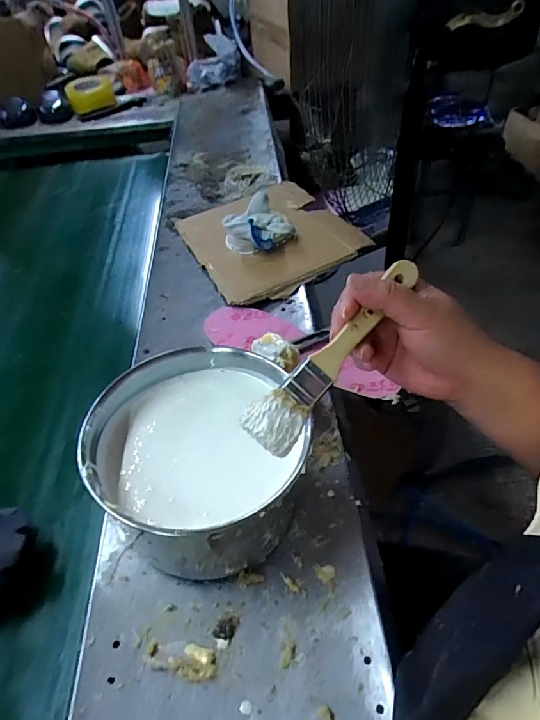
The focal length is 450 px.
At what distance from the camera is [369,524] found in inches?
44.00

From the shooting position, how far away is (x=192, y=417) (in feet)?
1.28

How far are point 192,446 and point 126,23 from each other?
8.163ft

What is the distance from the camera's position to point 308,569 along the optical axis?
1.227 ft

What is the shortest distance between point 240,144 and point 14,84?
2.617 feet

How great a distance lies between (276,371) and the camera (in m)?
0.40

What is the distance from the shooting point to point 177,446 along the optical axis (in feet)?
1.22

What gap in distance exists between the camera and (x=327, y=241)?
0.70 metres

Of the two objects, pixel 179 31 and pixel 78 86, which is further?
pixel 179 31

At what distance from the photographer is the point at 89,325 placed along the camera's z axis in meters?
0.70

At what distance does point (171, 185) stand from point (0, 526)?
0.70 meters

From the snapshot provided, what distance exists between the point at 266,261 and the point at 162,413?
35.3cm

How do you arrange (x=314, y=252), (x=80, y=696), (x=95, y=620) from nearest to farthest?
(x=80, y=696), (x=95, y=620), (x=314, y=252)

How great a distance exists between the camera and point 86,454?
33.4 centimetres

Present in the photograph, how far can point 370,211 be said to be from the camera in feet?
3.80

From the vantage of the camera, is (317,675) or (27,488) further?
(27,488)

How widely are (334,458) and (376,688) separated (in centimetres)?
18.3

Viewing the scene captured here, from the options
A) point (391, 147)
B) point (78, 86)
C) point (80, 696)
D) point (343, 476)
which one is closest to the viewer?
point (80, 696)

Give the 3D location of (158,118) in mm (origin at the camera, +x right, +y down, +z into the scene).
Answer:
(-323, -699, 1293)

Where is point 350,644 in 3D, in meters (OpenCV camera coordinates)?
(0.060, 0.214, 0.335)

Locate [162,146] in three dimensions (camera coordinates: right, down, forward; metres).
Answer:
(-0.314, -0.624, 1.308)

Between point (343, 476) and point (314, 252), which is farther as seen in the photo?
point (314, 252)

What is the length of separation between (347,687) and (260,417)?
0.694ft
